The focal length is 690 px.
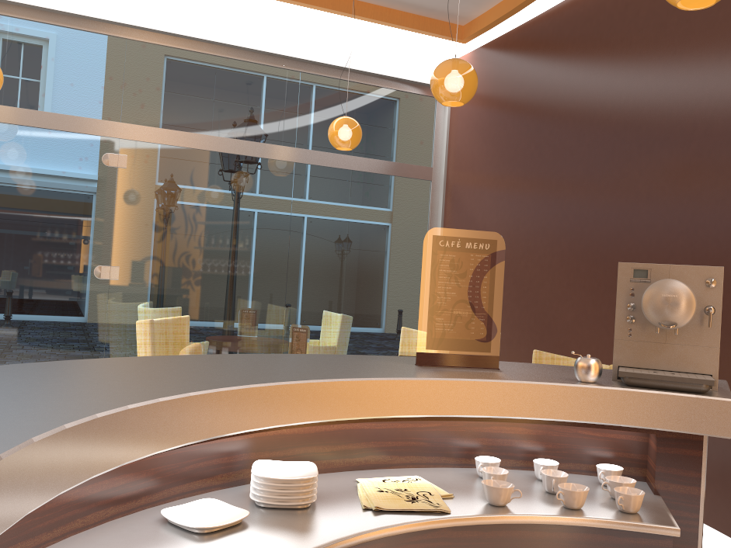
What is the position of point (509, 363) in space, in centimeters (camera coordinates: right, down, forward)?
(48, 30, 228)

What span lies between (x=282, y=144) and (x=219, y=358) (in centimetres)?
507

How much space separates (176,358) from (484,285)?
0.92 metres

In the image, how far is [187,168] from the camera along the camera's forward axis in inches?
250

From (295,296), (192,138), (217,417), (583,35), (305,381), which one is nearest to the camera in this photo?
(217,417)

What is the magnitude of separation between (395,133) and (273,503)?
6059 mm

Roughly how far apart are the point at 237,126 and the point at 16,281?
2.39 m

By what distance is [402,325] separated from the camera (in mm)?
7270

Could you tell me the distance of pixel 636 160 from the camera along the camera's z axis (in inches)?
188

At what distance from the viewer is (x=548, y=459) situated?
1.96m

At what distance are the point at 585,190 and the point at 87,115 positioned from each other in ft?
13.9

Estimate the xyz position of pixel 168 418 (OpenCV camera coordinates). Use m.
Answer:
(-0.36, 0.26, 1.26)

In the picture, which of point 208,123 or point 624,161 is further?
point 208,123

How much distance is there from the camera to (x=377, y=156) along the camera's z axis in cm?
713

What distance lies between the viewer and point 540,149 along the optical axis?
5.91 metres

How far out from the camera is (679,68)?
442cm

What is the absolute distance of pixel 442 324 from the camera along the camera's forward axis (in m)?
2.06

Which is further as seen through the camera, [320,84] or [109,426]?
[320,84]

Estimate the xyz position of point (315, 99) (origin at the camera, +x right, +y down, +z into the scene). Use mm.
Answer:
(-496, -1738, 6852)

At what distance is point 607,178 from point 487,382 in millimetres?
3707

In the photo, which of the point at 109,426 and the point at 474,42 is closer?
the point at 109,426

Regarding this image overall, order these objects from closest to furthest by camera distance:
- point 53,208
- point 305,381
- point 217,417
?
point 217,417 → point 305,381 → point 53,208

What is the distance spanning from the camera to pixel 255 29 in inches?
256
